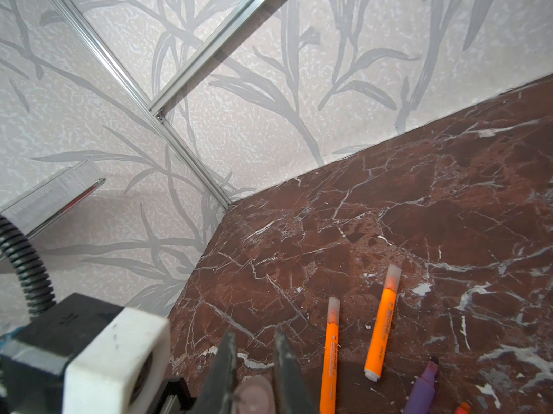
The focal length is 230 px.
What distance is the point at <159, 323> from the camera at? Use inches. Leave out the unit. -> 3.5
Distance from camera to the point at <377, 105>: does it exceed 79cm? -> no
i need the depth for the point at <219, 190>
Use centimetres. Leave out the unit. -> 86.2
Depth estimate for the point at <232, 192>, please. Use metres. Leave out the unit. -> 0.866
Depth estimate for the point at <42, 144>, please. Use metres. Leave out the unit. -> 0.481
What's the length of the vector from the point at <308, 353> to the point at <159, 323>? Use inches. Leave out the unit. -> 11.2
